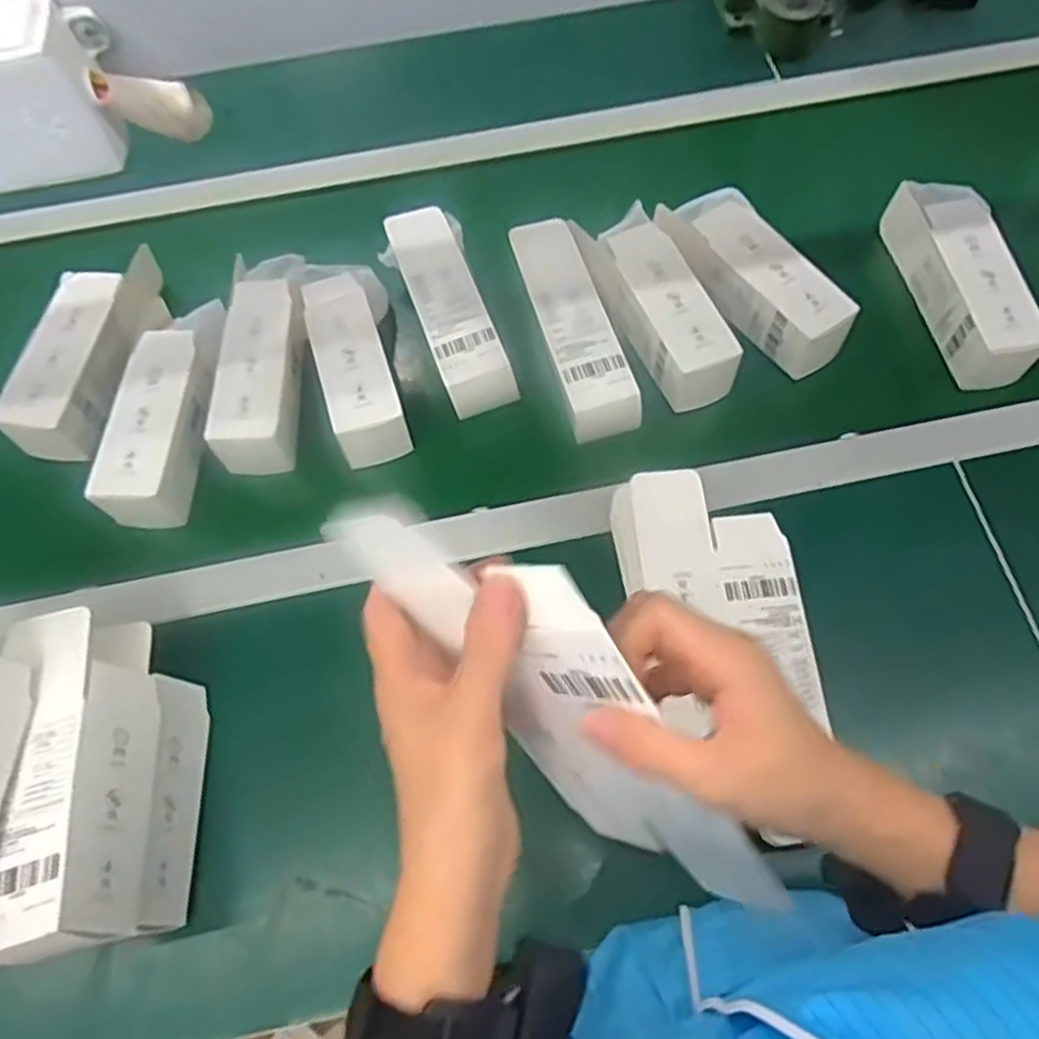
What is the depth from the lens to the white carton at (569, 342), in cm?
68.6
